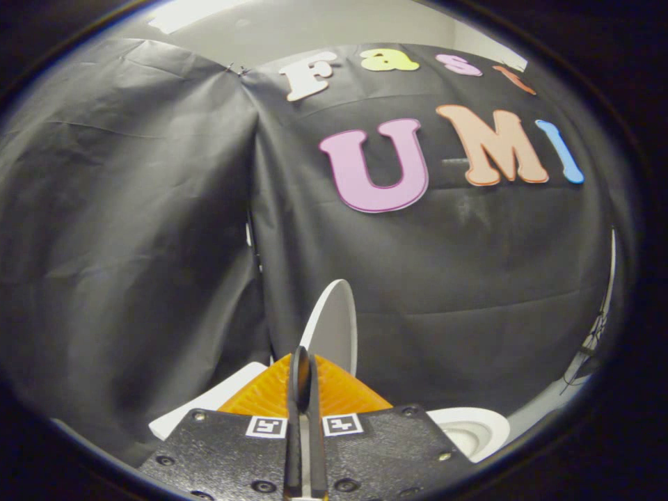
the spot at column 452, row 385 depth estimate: 19 in.
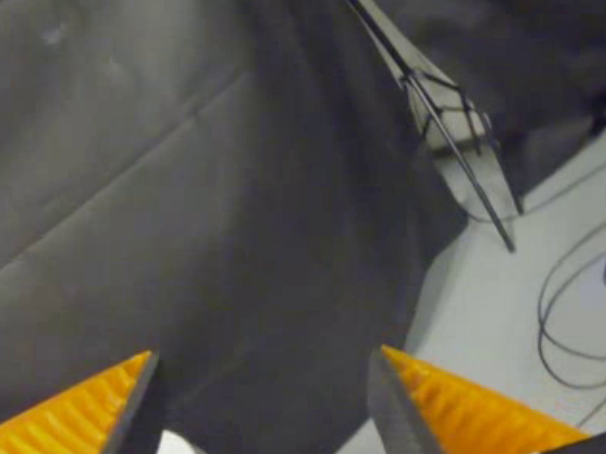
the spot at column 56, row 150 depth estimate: 25 in.
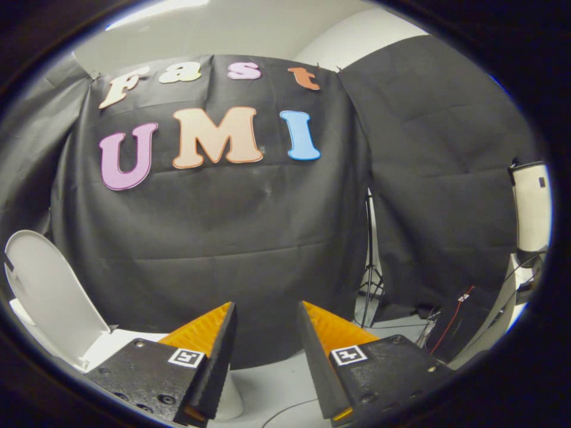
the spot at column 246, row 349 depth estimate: 24 in.
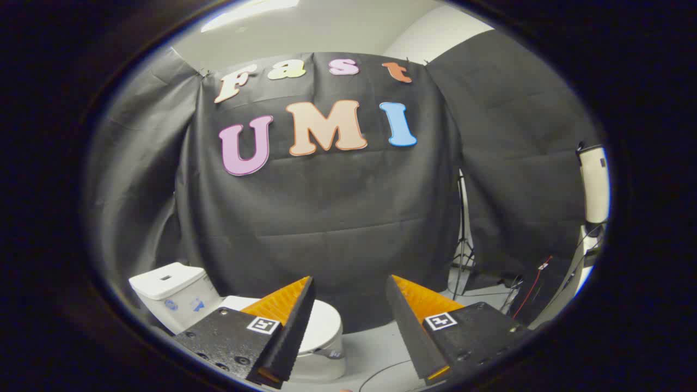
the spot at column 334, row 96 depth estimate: 31 in.
